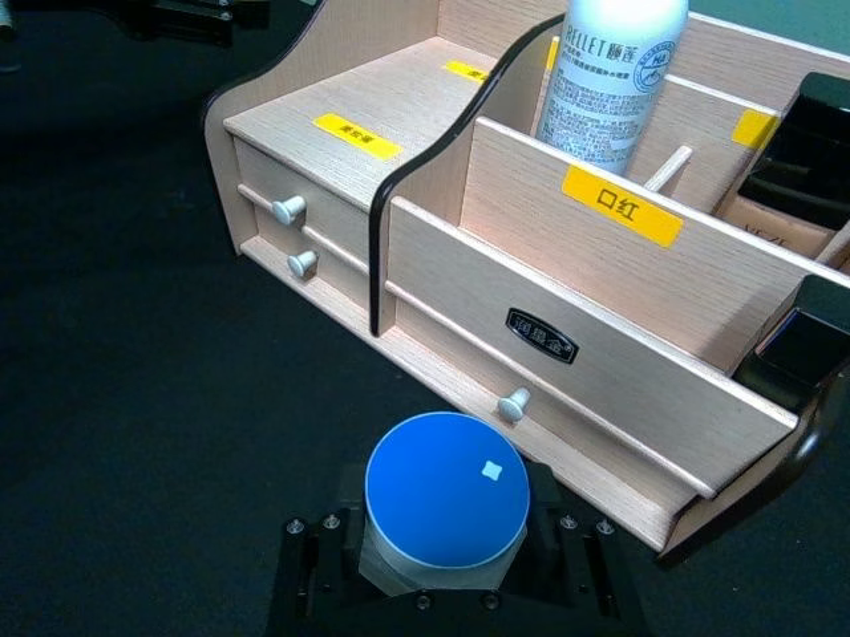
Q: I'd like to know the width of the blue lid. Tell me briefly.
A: Around 1.8in across.
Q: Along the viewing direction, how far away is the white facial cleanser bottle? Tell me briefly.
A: About 7.5in.
